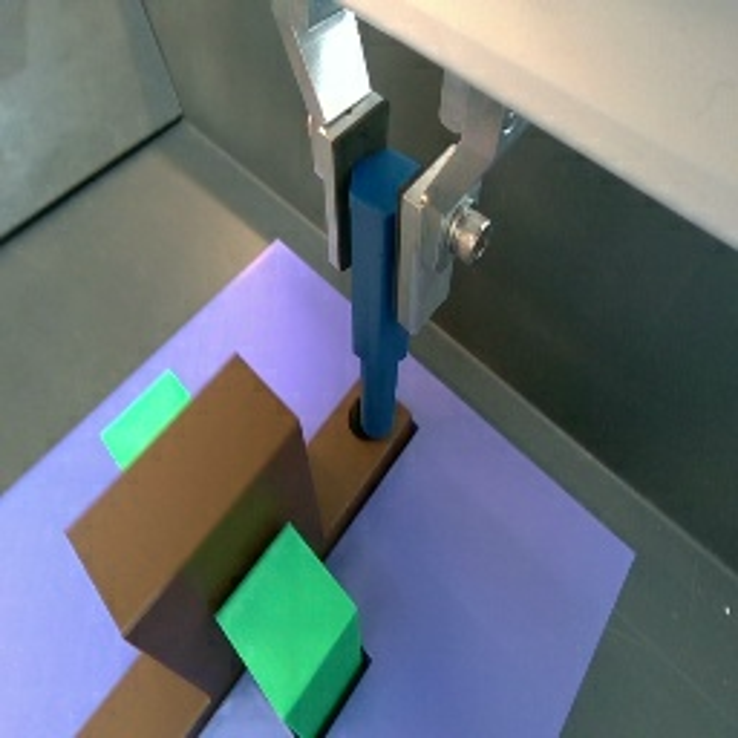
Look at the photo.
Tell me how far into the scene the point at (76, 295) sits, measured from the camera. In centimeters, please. 34 cm
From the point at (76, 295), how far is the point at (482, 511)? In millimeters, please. 320 mm
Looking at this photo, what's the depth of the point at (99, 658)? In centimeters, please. 18 cm
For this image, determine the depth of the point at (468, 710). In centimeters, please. 17 cm
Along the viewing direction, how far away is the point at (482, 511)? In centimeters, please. 20 cm
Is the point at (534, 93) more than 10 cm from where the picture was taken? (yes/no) no
